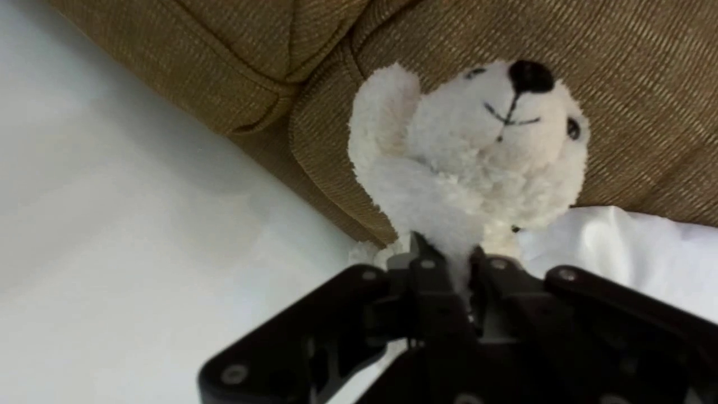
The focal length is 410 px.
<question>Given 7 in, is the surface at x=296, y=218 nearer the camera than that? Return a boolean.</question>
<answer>false</answer>
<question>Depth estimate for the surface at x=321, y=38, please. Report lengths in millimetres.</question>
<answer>242 mm</answer>
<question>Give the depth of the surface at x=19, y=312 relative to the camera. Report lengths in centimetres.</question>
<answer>30.5 cm</answer>
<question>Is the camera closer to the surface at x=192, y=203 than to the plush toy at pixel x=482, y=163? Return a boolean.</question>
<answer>false</answer>
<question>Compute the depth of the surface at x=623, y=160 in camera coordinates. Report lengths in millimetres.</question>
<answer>269 mm</answer>
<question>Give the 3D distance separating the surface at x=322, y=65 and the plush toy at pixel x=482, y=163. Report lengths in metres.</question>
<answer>0.163 m</answer>
